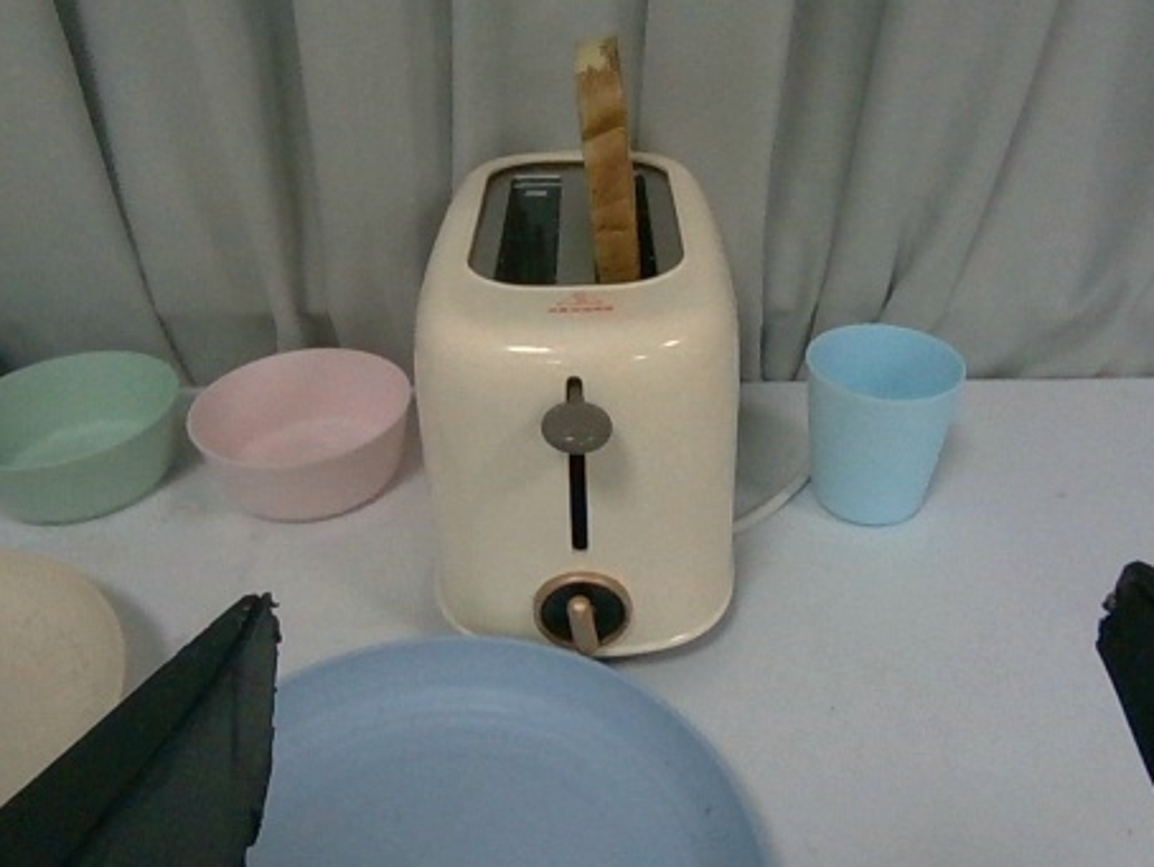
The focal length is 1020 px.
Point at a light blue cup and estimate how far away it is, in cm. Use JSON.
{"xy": [890, 451], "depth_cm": 47.9}
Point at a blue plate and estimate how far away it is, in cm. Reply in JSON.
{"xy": [491, 804], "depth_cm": 37.0}
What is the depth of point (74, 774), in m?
0.076
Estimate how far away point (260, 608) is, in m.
0.098
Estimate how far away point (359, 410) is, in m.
0.589
